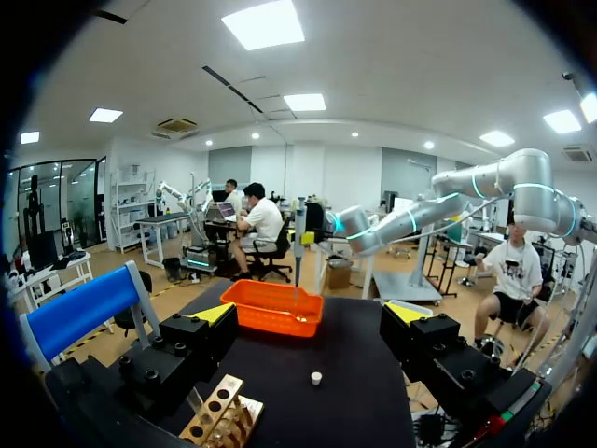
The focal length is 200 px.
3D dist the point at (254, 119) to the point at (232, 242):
2.6 meters
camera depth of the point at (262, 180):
5.5 meters
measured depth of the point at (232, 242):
2.4 meters
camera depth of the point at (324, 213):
0.6 meters
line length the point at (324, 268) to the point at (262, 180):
3.7 meters
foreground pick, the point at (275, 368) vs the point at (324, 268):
the point at (275, 368)
